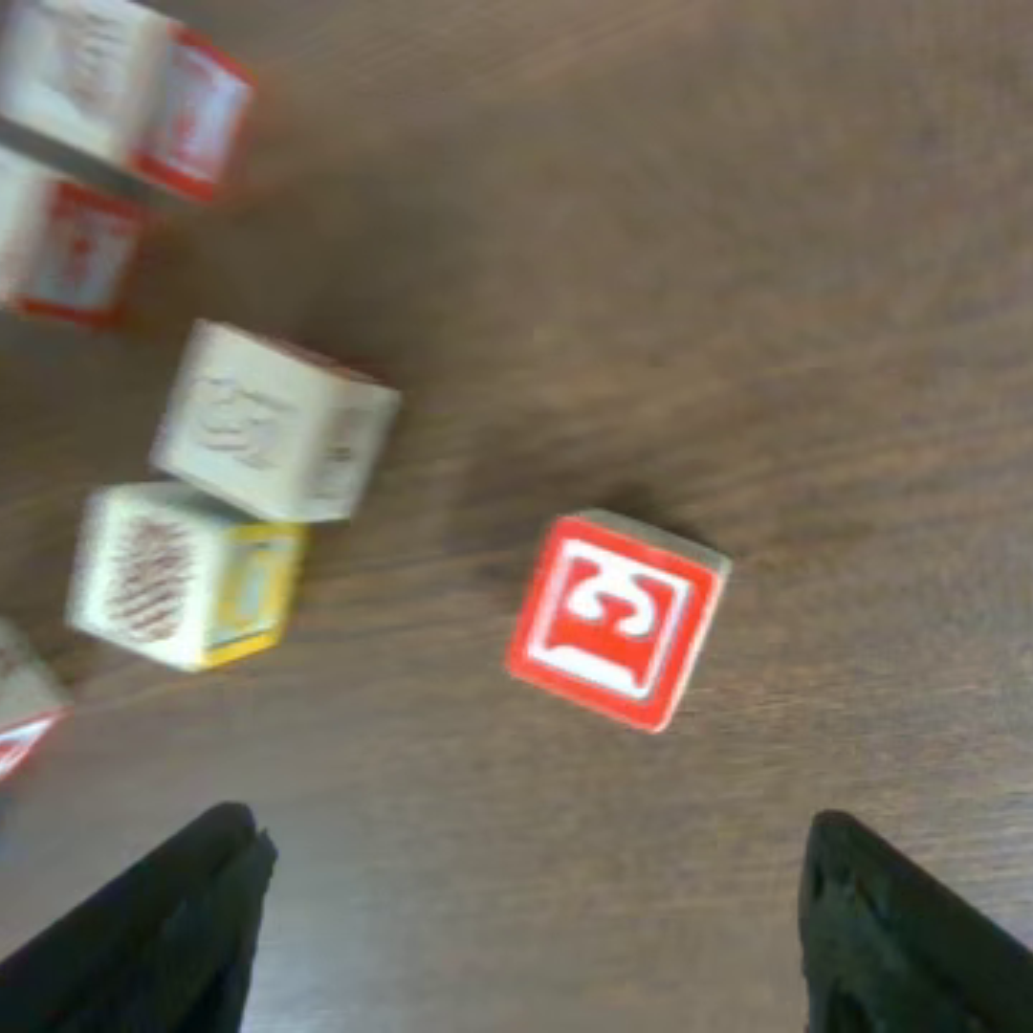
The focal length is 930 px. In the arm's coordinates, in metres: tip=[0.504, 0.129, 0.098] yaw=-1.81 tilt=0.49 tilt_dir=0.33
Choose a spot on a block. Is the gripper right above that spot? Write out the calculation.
Block: at (626, 589)
Spot straight below the gripper: (636, 707)
Offset right in the image ≈ -0.001 m
Offset up in the image ≈ 0.020 m
Image right, in the arm's axes = (cos(yaw), sin(yaw)) = (cos(-1.81), sin(-1.81)) = (-0.237, -0.972)
Image up, in the arm's axes = (-sin(yaw), cos(yaw)) = (0.972, -0.237)
Move = offset right × image right + offset up × image up = -0.001 × (-0.237, -0.972) + 0.020 × (0.972, -0.237) = (0.020, -0.004) m
Target = tip + move = (0.504, 0.129) + (0.020, -0.004) = (0.524, 0.125) m
Distance to move = √(0.020² + (-0.004)²) = 0.02040 m
Lined up (within 0.02 m)? 0.02040 ≥ 0.02, so no
